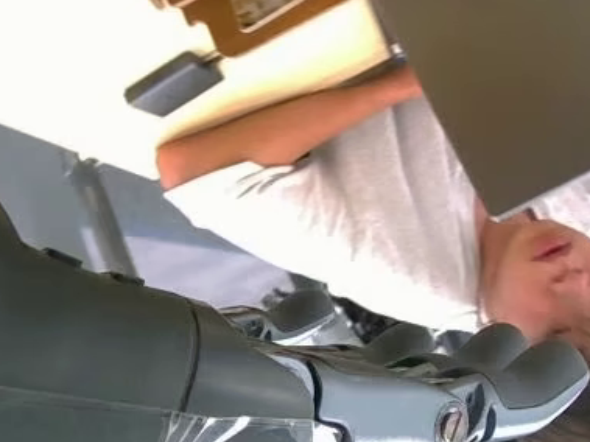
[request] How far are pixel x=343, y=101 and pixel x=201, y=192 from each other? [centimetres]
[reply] 16.6 cm
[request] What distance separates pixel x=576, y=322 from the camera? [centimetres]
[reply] 56.9 cm
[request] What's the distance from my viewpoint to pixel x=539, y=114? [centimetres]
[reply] 34.2 cm
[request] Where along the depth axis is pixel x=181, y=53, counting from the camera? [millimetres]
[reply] 538 mm
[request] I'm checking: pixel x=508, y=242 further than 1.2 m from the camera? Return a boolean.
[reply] false
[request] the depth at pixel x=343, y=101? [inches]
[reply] 26.5 in
